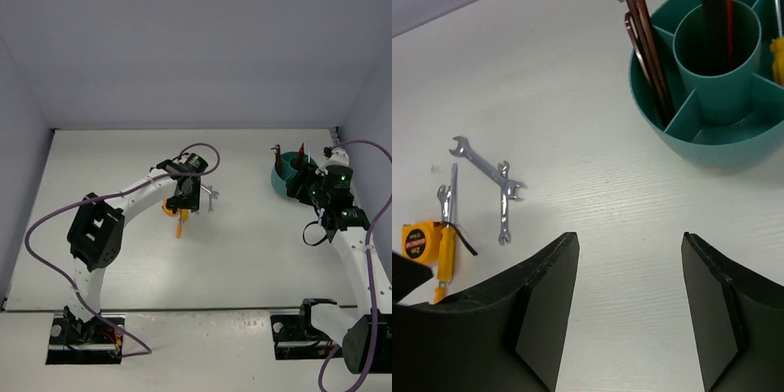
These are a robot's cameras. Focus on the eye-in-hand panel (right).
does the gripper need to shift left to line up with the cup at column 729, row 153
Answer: no
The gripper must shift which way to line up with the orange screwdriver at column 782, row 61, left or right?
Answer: right
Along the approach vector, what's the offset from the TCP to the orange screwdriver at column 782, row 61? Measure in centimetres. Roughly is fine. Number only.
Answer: 17
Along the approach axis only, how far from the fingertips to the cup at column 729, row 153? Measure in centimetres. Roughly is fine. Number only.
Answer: 11
